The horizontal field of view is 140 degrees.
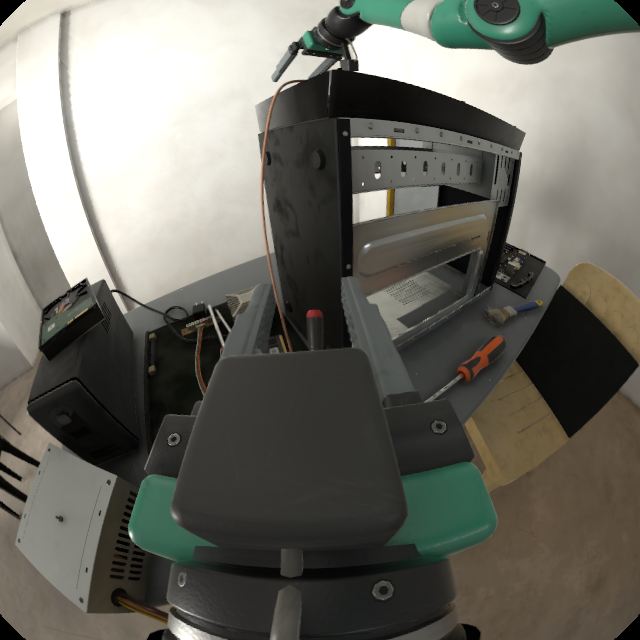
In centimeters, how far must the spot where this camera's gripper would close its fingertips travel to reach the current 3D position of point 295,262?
17.1

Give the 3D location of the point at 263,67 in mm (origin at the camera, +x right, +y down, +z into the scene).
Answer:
(-419, -1874, 1267)

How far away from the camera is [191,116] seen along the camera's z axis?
125.3 centimetres

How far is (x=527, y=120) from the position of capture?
2.779ft

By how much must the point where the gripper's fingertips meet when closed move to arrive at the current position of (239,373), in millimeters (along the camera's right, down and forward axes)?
(-7, 28, -121)

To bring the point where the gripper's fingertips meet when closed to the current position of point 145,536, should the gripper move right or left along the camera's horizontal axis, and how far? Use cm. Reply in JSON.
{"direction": "left", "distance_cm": 2.9}

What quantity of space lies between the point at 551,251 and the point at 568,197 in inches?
14.27

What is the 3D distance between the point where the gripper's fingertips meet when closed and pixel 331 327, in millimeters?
143

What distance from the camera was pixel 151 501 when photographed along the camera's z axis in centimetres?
4.0

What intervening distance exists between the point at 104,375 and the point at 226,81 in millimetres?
2034

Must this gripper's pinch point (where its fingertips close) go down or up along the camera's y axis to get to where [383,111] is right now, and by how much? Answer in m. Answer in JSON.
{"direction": "up", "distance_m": 0.160}

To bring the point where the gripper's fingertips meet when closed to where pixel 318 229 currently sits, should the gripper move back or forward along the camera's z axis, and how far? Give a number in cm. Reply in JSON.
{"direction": "forward", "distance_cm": 7.6}

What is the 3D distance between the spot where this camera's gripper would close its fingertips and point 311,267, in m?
0.13

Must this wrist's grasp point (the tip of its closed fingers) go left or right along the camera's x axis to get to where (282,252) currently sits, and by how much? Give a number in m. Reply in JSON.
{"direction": "left", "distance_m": 0.045}

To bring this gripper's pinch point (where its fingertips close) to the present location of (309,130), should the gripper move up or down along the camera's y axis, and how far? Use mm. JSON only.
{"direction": "up", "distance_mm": 145}

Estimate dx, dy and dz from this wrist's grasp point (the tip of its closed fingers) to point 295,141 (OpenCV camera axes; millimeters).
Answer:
(-16, -153, 43)

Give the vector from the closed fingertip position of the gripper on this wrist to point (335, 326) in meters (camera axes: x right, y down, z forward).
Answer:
(0.025, 0.026, 0.128)

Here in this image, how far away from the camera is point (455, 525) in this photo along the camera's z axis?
0.112 feet

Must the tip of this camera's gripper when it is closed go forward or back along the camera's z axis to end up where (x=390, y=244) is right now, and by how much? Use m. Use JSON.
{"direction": "forward", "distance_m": 0.084}

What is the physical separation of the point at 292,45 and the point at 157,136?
1571mm
